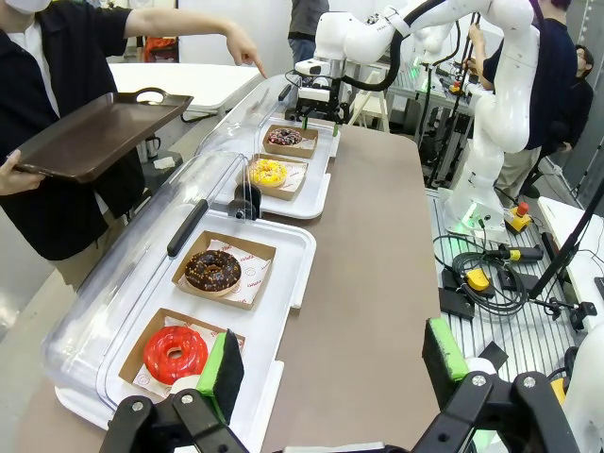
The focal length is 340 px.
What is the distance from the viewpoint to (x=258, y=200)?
649 mm

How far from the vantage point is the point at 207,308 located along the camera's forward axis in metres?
0.518

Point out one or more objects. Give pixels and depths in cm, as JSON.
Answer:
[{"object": "red donut", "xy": [176, 354], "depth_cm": 43.3}]

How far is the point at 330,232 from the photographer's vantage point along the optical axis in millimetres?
695

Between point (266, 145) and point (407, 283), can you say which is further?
point (266, 145)

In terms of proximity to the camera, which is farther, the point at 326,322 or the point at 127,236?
the point at 326,322

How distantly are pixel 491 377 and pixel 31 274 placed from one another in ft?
6.796

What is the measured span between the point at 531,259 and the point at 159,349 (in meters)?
1.006

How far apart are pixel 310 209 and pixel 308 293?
0.699 ft

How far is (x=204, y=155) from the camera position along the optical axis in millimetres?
560

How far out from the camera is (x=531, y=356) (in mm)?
659

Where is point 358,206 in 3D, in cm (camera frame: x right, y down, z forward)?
(12.9, -5.7, 77.0)

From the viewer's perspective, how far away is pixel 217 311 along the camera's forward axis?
0.514m

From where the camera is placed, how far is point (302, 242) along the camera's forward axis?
63.6cm

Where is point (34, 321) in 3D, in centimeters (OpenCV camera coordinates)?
(-135.3, 45.6, 131.6)

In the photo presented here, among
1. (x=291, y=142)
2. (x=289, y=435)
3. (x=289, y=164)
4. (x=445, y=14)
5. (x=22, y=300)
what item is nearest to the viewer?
(x=289, y=435)

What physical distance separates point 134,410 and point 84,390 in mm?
248

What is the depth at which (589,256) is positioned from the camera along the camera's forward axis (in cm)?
83.8
